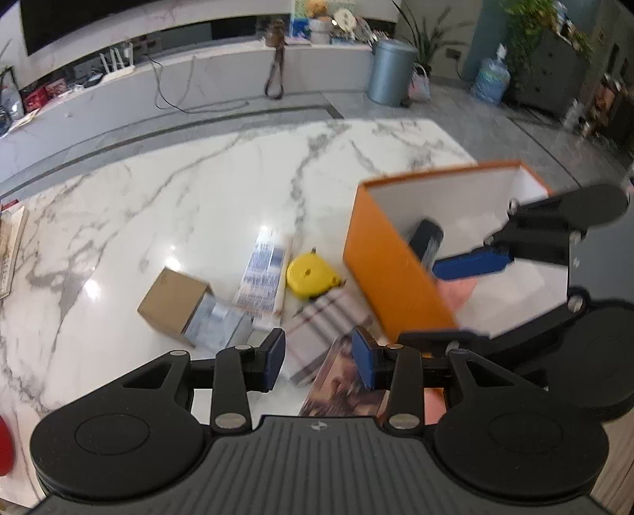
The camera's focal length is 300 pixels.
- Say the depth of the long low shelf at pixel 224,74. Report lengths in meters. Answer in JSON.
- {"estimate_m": 1.291}
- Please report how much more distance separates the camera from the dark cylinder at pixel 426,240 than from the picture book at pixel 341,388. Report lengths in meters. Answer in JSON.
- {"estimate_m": 0.117}
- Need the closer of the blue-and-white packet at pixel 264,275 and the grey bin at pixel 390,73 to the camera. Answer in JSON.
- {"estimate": "blue-and-white packet"}
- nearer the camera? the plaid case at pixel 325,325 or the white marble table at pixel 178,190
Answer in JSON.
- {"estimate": "plaid case"}
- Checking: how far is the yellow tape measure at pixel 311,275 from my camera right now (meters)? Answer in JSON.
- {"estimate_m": 0.314}
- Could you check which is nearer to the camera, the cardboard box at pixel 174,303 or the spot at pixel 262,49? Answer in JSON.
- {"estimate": "cardboard box at pixel 174,303"}
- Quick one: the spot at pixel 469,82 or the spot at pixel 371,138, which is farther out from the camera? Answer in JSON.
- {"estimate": "spot at pixel 469,82"}
